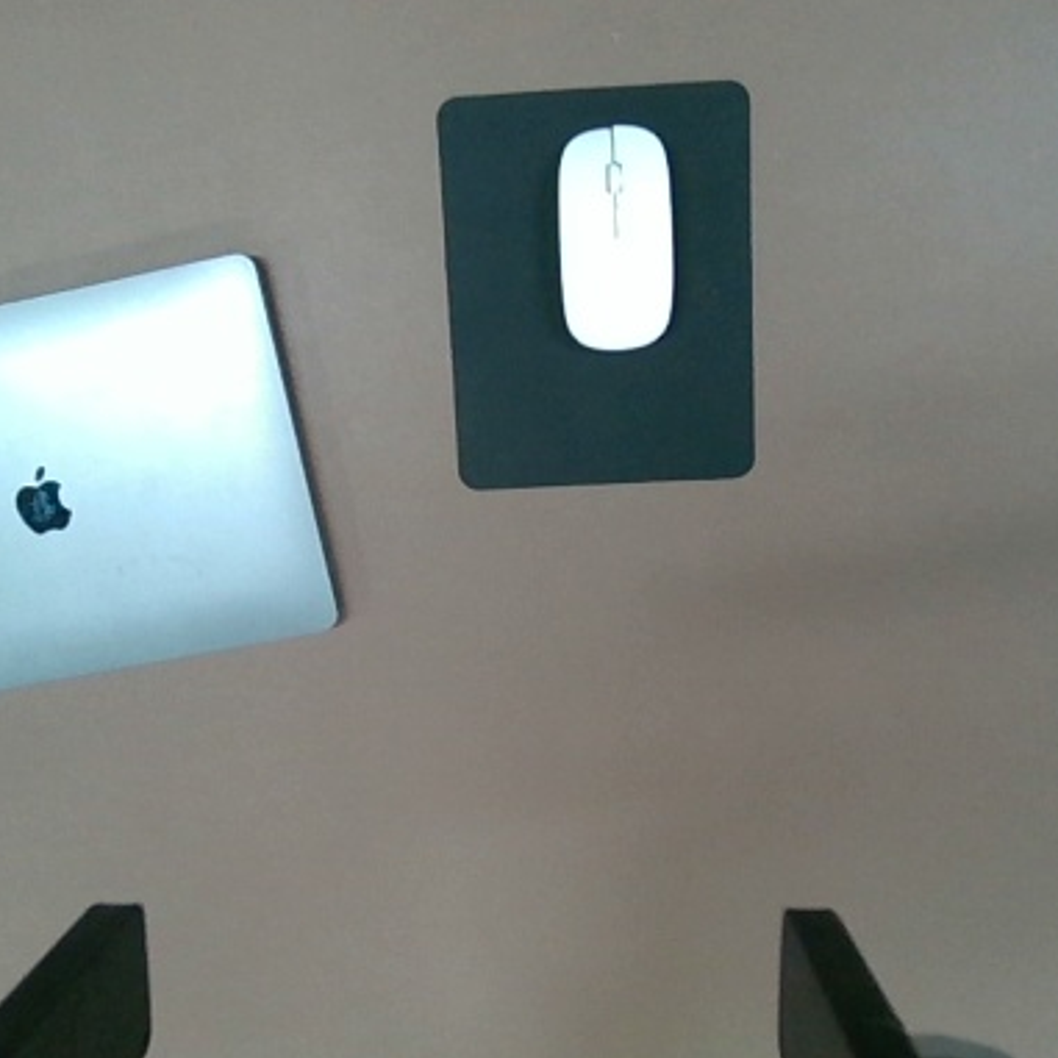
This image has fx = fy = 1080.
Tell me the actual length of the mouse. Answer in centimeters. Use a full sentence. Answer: The real-world length of the mouse comes to approximately 11 cm.
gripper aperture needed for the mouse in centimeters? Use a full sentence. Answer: In reality, the mouse is 6 cm wide.
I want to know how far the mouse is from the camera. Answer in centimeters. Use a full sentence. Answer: The camera is separated from the mouse by 56 cm.
